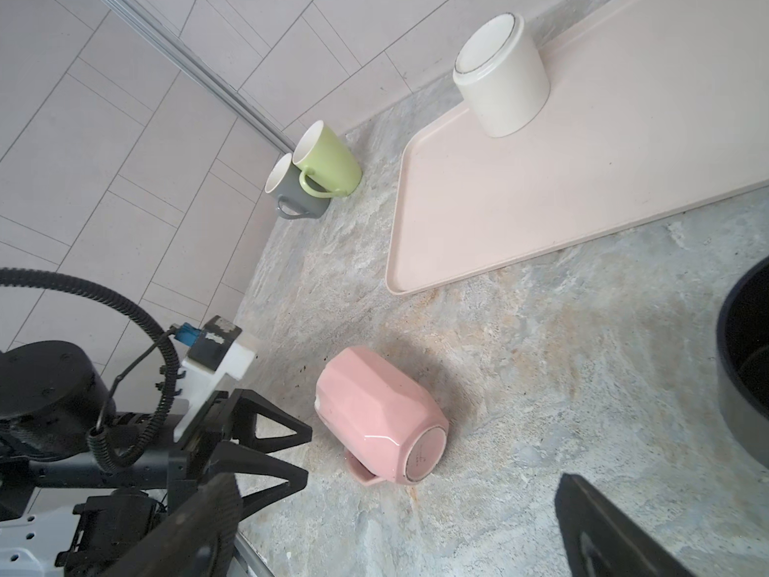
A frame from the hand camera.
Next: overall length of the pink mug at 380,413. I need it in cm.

Looks like 12.9 cm.

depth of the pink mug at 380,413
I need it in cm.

It's roughly 27.2 cm from the lens.

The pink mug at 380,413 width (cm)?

It's about 8.2 cm across.

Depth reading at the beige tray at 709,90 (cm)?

It's roughly 26.3 cm from the lens.

